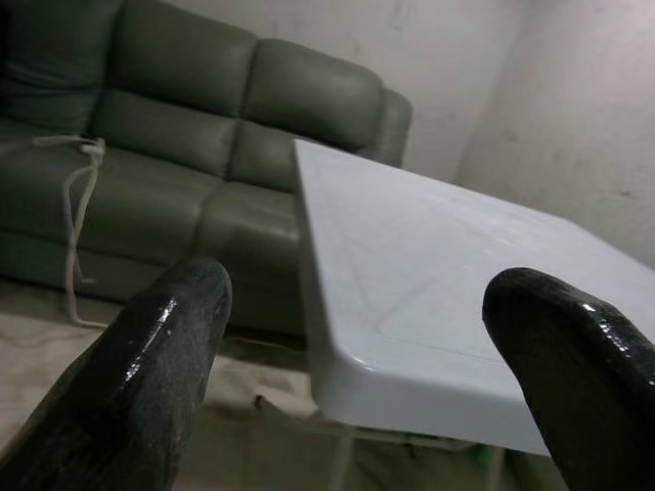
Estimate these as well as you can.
Find the distance between the point at column 582, row 456 and the camera. 0.07 meters
Find the distance between the point at column 351, row 417 and the camera. 0.24 meters
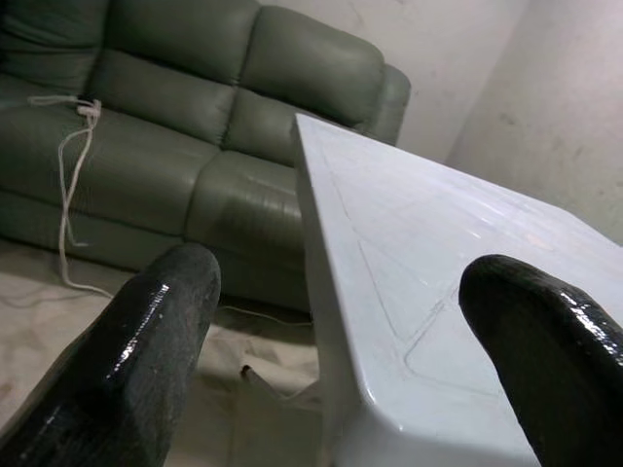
Find the distance between the point at column 390, row 370 and the camera. 0.21 meters
Find the distance between the point at column 483, row 393 and the camera. 0.22 meters
